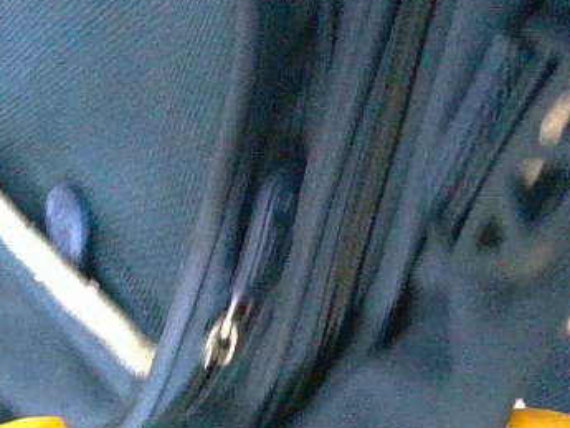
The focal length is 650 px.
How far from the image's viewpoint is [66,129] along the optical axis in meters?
0.170

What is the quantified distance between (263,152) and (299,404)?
0.054m

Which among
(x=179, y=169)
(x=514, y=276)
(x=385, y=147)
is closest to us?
(x=514, y=276)

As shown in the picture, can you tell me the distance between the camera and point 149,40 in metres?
0.140

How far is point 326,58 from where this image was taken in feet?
0.398

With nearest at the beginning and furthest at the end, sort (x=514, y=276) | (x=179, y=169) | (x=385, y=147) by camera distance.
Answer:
(x=514, y=276) < (x=385, y=147) < (x=179, y=169)

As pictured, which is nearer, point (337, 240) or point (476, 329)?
point (476, 329)

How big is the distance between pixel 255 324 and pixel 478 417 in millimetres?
56

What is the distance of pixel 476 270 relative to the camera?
0.305ft

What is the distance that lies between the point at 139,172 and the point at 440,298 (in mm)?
77

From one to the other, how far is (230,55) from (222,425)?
0.278ft

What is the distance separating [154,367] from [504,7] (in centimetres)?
10.3

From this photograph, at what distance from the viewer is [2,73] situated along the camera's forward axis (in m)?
0.194

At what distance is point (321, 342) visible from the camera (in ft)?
0.427

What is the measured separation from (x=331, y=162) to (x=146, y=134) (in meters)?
0.049

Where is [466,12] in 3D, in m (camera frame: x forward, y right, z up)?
(0.092, 0.026, 0.029)

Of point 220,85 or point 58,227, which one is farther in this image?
point 58,227

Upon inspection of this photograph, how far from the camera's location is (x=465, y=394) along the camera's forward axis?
95 millimetres

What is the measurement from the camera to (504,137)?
88 millimetres

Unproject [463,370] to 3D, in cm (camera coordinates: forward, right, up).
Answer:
(9.5, 2.6, -2.3)

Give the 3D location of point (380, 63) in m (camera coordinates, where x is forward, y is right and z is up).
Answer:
(0.109, 0.016, 0.025)

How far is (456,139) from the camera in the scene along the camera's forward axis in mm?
94

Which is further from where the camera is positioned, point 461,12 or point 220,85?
point 220,85
